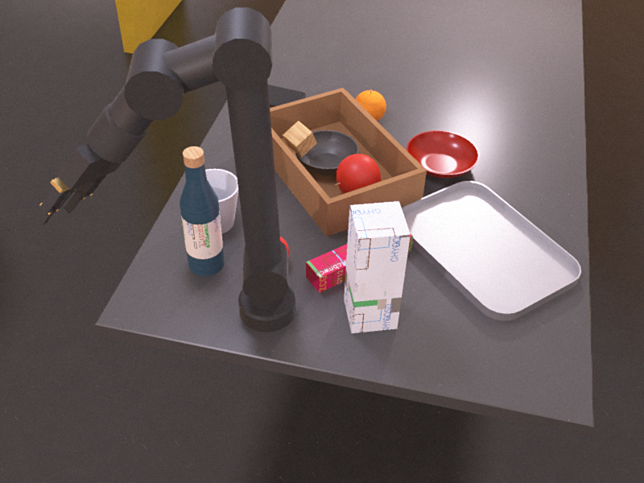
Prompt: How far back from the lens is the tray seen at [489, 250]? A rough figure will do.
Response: 1.3 m.

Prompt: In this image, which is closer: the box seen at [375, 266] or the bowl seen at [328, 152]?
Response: The box.

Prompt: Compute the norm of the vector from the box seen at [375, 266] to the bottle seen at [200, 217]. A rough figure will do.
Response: 0.3 m.

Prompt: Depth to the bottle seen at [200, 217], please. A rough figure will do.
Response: 1.2 m.

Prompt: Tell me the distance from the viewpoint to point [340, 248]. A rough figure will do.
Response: 1.3 m.

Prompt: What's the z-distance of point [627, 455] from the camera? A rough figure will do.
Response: 1.9 m.

